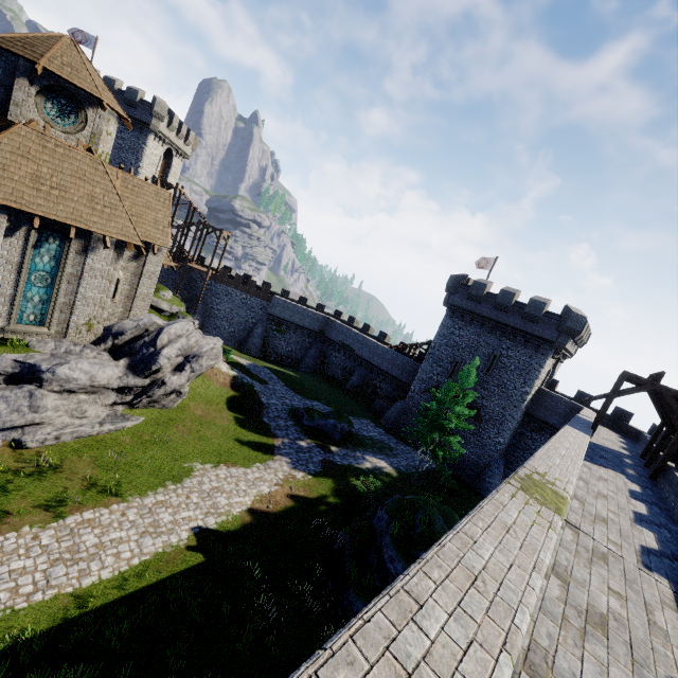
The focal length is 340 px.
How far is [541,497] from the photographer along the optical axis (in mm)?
6082

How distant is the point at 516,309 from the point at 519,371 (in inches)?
209

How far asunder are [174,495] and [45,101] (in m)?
19.7

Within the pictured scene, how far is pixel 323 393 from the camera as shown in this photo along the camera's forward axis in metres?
37.1

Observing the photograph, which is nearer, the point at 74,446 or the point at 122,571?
the point at 122,571

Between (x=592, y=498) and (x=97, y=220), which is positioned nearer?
(x=592, y=498)

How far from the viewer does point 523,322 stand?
29.0 meters

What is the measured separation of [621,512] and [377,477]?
647 inches

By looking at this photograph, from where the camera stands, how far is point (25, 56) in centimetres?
1479

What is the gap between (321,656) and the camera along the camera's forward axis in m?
2.16

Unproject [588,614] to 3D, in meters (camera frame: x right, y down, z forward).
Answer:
(3.81, 4.22, 5.18)

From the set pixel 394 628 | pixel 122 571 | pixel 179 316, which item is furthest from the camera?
pixel 179 316

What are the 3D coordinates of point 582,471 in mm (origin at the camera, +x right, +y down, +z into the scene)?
(9133, 4994, 12734)

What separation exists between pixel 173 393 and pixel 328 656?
816 inches

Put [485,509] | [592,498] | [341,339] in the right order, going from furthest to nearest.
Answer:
[341,339]
[592,498]
[485,509]

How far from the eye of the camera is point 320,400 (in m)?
34.4

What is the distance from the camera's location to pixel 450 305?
33.2 metres

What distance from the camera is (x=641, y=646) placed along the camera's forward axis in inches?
194

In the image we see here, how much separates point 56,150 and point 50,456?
1347 centimetres

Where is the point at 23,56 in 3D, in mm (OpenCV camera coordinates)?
(-13756, -12323, 14797)

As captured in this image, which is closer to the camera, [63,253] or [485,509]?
[485,509]

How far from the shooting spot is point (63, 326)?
1681 cm

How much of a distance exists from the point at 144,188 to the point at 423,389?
28.4 m
